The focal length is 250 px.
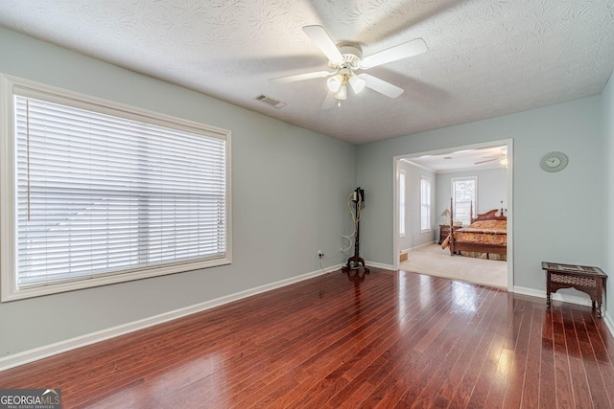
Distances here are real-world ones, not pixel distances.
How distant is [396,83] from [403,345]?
2614 mm

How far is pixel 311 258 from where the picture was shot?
4453 millimetres

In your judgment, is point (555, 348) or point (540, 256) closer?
point (555, 348)

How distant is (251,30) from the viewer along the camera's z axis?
1.93 m

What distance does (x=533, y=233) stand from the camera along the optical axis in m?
3.51

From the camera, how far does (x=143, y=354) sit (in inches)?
83.8

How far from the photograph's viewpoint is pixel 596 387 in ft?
5.62

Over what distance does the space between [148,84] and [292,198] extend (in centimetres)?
236

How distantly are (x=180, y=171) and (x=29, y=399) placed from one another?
2113 mm

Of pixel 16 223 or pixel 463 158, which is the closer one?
pixel 16 223

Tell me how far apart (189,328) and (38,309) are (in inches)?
46.6

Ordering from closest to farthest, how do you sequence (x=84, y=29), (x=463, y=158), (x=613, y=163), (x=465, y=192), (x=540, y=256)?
(x=84, y=29) < (x=613, y=163) < (x=540, y=256) < (x=463, y=158) < (x=465, y=192)

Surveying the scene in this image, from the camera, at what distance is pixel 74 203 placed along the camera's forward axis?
2.23 m

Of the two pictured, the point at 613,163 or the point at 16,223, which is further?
the point at 613,163

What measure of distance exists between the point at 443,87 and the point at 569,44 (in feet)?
3.22

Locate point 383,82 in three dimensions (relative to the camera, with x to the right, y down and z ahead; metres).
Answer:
(0.66, -1.06, 2.20)

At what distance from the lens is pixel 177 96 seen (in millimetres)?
2855

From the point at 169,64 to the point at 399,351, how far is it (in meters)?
3.34

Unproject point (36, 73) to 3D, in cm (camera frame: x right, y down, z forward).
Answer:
(-219, -107, 206)

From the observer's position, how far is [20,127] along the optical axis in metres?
2.00

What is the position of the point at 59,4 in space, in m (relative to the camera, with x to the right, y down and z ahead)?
(-1.66, -1.34, 1.70)

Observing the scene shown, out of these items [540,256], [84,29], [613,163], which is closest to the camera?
[84,29]

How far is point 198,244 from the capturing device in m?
3.08
